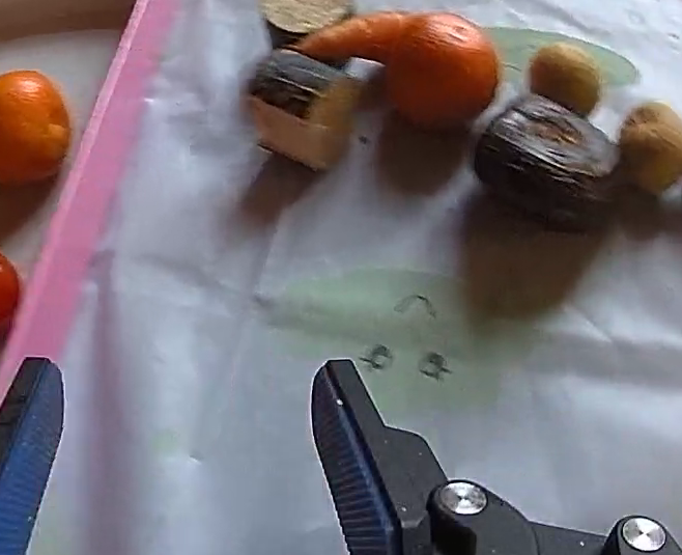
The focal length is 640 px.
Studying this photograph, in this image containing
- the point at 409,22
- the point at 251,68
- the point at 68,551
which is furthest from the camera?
the point at 251,68

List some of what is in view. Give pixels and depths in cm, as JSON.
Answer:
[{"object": "round dark block", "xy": [305, 6], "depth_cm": 21.3}, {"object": "tablecloth", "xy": [553, 416], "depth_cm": 15.2}, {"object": "wedge-shaped block", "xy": [300, 110], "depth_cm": 18.0}]

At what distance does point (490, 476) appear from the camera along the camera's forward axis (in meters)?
0.146

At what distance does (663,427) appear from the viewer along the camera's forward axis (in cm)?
14.7

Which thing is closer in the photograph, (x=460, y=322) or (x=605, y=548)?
(x=605, y=548)

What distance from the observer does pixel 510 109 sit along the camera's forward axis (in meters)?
0.180

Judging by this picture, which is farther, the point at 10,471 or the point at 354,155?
the point at 354,155

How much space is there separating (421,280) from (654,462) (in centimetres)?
8.2

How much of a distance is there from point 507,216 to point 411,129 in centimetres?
4.6

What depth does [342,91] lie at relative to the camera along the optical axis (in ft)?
0.614

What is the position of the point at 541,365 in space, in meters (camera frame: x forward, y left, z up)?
(0.160, -0.053, -0.023)

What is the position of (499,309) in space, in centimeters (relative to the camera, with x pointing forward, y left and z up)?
(17.0, -4.3, -0.9)

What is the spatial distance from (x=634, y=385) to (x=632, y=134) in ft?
0.239

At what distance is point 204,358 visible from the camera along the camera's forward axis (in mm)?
168

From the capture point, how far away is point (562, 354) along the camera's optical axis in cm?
16.1

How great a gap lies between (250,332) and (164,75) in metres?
0.122

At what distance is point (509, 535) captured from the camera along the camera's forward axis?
78 mm

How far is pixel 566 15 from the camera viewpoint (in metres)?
0.234
